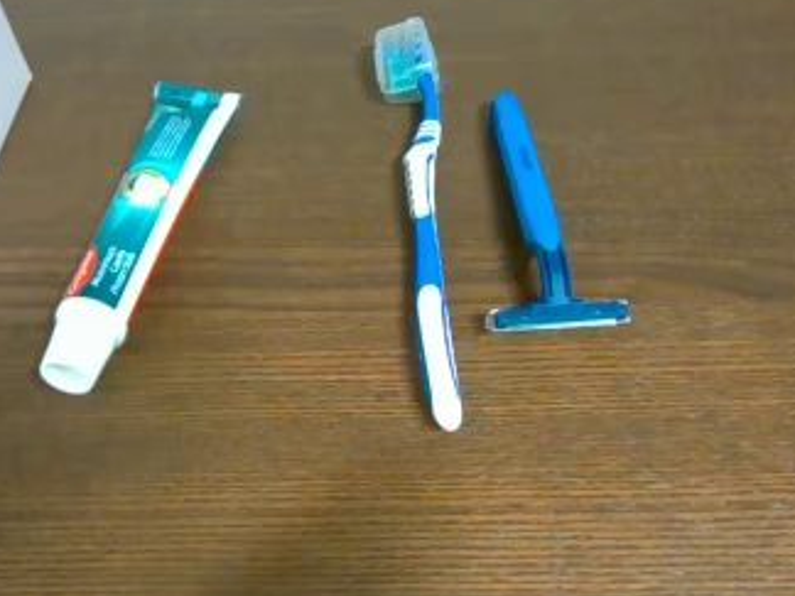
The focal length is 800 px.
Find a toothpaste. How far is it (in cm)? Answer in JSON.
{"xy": [192, 111], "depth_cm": 31.0}
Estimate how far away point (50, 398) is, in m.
0.248
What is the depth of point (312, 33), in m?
0.360
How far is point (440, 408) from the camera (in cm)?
23.4
